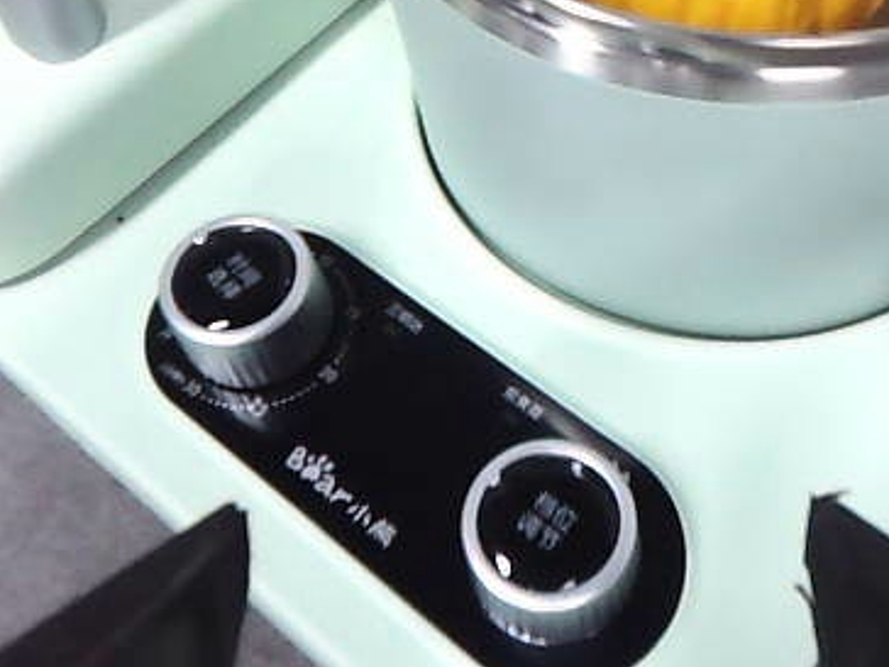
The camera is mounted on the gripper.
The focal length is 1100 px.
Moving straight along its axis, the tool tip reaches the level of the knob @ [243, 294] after 4.3 inches.
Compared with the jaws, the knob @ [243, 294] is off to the left.
